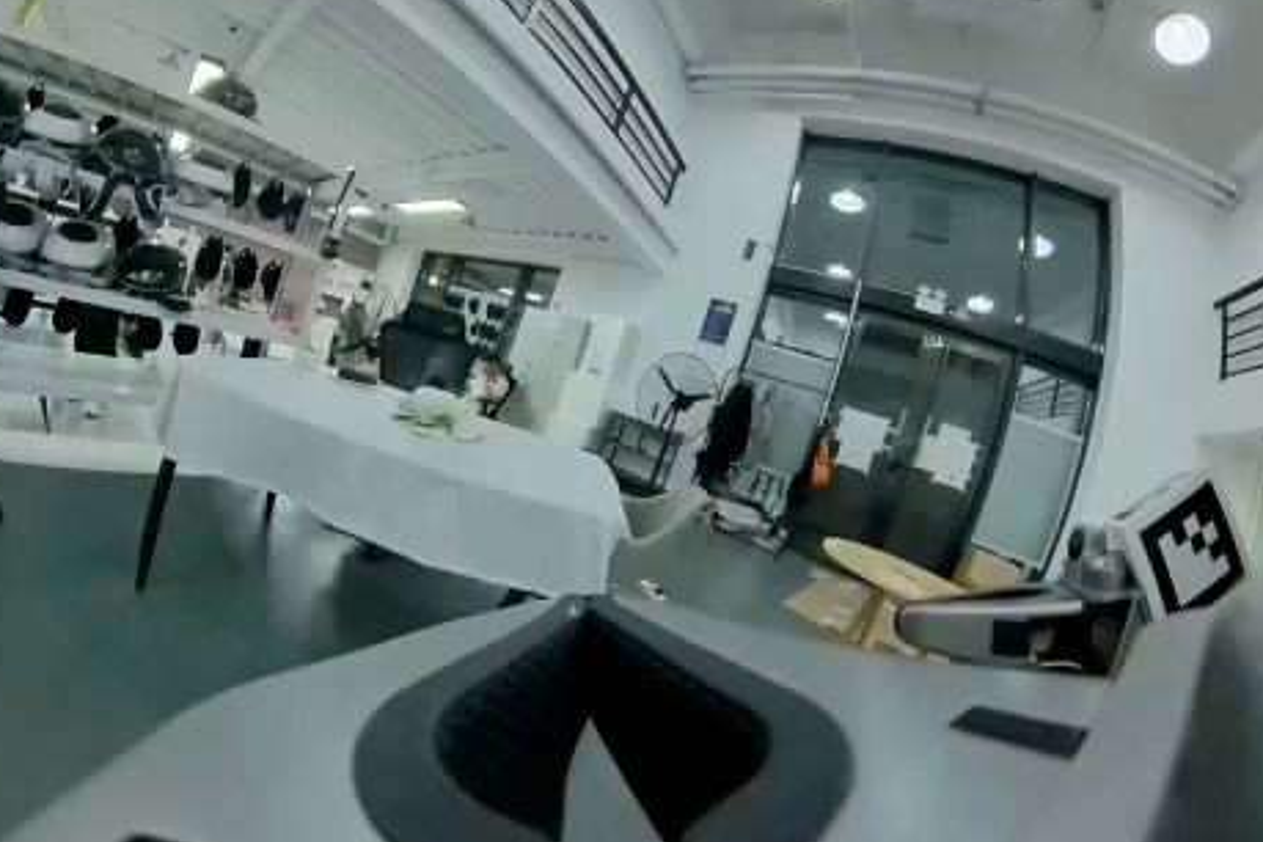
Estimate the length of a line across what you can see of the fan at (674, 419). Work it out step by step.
Physical span ≈ 68.5 cm
Opposite edges: (639, 419), (708, 419)
Span in the image = 708 - 639 = 69 px
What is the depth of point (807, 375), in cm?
372.7
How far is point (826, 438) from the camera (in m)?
3.304
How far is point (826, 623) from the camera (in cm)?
222.0
